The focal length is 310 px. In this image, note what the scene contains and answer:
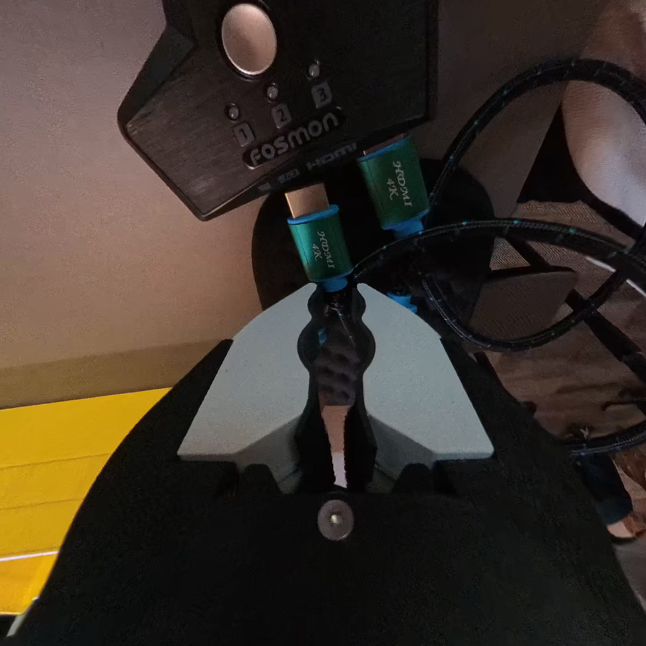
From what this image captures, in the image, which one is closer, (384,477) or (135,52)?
(135,52)

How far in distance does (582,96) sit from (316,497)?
202 millimetres

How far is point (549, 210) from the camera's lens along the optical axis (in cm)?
27.6

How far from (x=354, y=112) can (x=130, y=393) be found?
9.88 inches

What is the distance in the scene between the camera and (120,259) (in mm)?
163

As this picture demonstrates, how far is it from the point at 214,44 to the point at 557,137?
19.0 centimetres

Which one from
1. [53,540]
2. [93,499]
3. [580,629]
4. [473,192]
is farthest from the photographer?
[53,540]

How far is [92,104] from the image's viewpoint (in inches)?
4.51

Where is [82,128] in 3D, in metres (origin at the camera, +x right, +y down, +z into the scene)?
(-0.092, -0.076, 0.120)

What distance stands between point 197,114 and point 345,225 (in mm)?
67

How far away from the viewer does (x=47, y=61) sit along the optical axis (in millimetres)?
106

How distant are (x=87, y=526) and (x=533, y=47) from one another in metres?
0.186

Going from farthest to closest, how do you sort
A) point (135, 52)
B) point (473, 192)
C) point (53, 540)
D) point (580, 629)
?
point (53, 540) → point (473, 192) → point (135, 52) → point (580, 629)

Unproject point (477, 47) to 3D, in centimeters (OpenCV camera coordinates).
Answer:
(5.7, -10.0, 10.3)

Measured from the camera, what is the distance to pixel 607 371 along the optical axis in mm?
1616

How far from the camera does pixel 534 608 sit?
0.041 metres

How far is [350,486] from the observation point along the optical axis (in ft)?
0.865

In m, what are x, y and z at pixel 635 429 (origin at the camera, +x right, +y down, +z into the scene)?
(0.138, 0.046, 0.128)

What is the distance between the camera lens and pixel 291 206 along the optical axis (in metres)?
0.109

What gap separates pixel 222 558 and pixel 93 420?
0.238 metres

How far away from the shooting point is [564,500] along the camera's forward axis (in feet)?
0.178

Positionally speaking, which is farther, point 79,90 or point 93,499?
point 79,90

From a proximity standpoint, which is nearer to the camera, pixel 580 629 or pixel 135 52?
pixel 580 629
